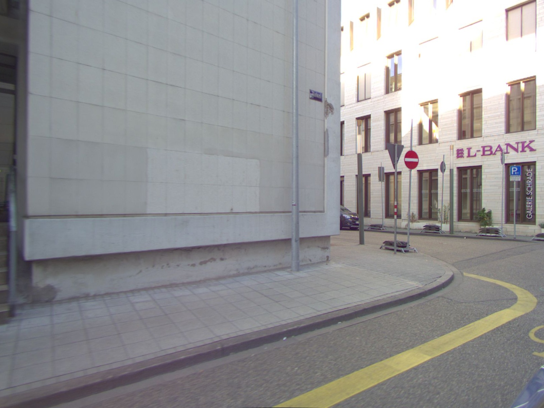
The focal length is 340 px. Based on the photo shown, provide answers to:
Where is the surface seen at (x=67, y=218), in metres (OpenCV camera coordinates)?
(-2.72, 0.19, 4.58)

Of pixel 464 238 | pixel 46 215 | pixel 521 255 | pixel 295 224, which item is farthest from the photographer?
pixel 464 238

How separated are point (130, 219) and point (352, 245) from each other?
8.24 metres

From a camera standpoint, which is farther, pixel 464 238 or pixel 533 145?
pixel 533 145

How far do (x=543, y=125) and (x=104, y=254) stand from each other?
761 inches

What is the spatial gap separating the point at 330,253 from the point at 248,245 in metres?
3.50

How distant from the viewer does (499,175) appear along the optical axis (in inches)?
679

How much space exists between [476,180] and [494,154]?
4725 mm

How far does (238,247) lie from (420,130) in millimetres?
18337

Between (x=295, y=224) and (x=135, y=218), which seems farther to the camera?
(x=295, y=224)

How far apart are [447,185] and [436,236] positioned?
5.34 metres

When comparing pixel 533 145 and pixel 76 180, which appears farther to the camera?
pixel 533 145

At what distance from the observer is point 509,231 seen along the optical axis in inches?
666

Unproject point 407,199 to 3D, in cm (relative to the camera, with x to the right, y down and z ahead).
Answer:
(869, -29, 2136)

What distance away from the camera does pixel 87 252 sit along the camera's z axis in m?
4.69

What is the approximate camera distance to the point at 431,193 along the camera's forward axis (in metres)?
20.4

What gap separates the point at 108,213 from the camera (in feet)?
16.0

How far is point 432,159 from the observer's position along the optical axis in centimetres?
2005

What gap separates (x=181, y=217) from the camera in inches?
218

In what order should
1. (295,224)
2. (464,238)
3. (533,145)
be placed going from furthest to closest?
(533,145), (464,238), (295,224)

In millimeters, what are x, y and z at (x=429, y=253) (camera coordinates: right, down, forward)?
(4802, 1460, 10159)

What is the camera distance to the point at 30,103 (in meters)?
4.21

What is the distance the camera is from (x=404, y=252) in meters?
9.91
